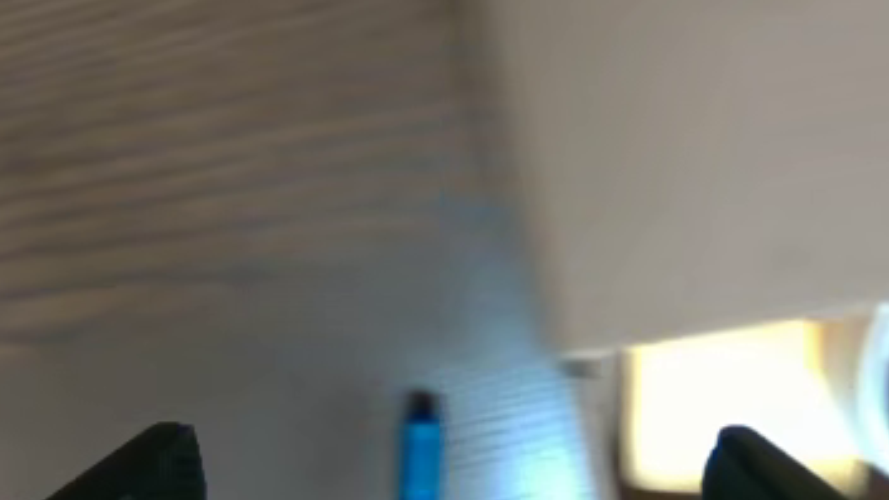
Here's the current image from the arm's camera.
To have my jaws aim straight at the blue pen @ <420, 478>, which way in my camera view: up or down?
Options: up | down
down
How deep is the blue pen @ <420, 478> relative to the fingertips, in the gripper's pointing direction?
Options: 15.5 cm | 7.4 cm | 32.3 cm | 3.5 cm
15.5 cm
